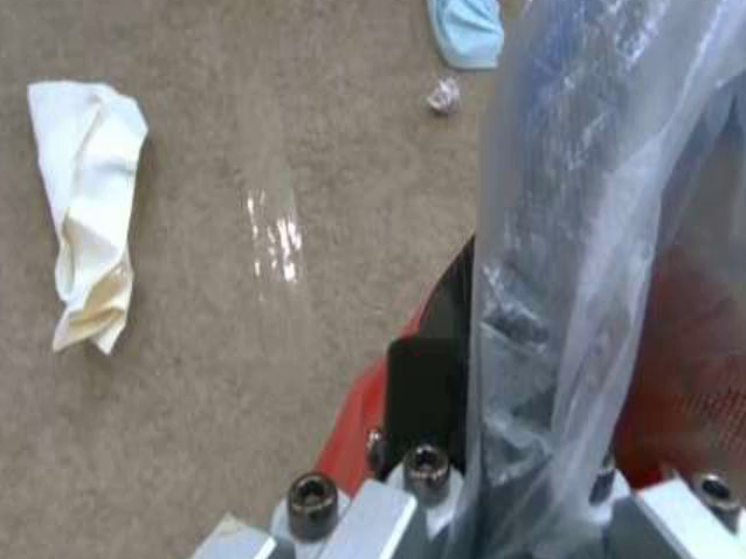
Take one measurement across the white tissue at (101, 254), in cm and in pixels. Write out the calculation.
True size ≈ 20.7 cm
Endpoints: (84, 83), (111, 348)
Size in the image = √((111 - 84)² + (348 - 83)²) = 266 px
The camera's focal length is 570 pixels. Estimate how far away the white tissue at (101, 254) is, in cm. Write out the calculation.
Distance from the camera = focal length × true size / size in the image = 570 × 20.7 / 266 = 44.4 cm
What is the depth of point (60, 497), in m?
0.397
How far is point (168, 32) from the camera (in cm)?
59.1
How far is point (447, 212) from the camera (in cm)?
53.5
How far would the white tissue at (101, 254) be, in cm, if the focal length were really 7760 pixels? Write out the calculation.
Distance from the camera = focal length × true size / size in the image = 7760 × 20.7 / 266 = 603.9 cm
